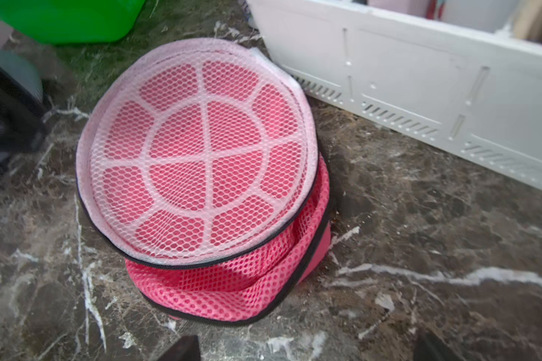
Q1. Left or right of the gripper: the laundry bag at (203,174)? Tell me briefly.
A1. Horizontally, the laundry bag at (203,174) is offset from the gripper to the left.

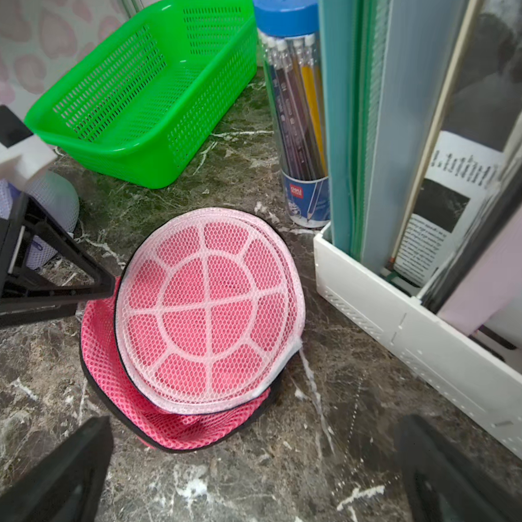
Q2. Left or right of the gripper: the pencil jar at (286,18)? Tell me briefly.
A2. Horizontally, the pencil jar at (286,18) is offset from the gripper to the right.

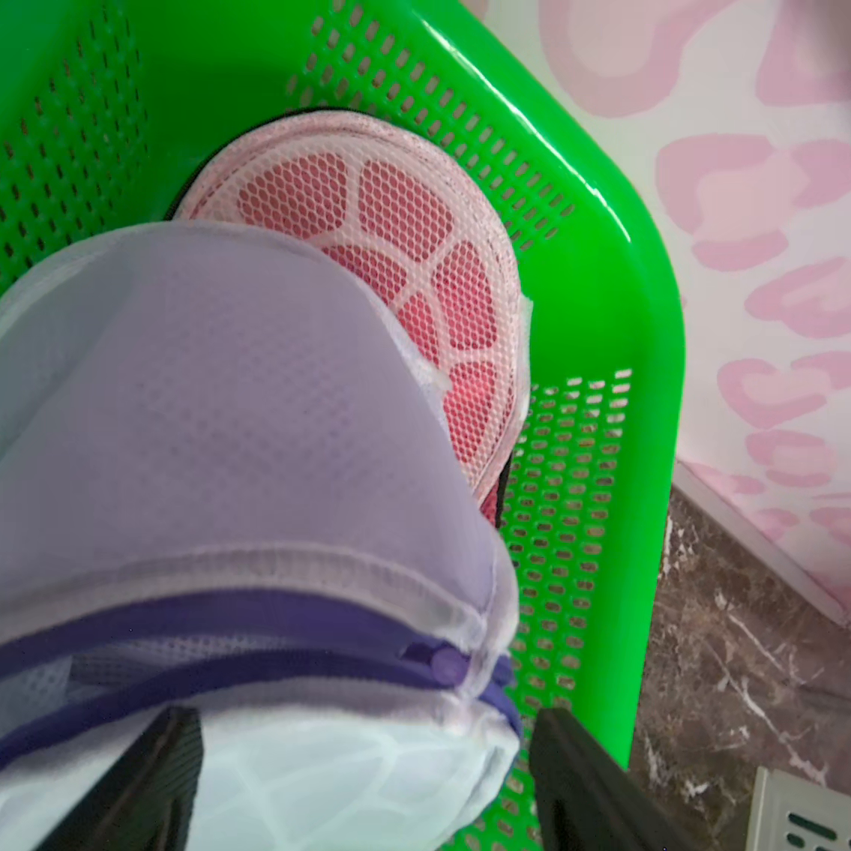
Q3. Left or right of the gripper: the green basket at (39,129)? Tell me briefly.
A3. Horizontally, the green basket at (39,129) is offset from the gripper to the left.

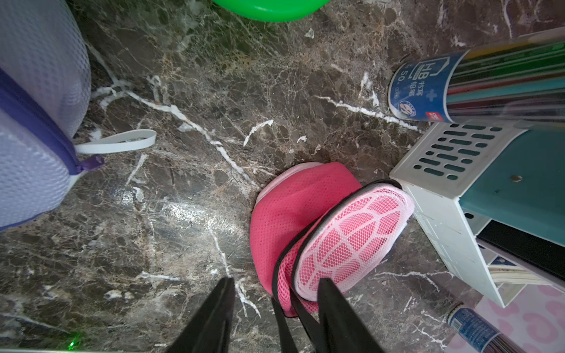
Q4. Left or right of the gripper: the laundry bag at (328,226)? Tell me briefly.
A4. Horizontally, the laundry bag at (328,226) is offset from the gripper to the right.

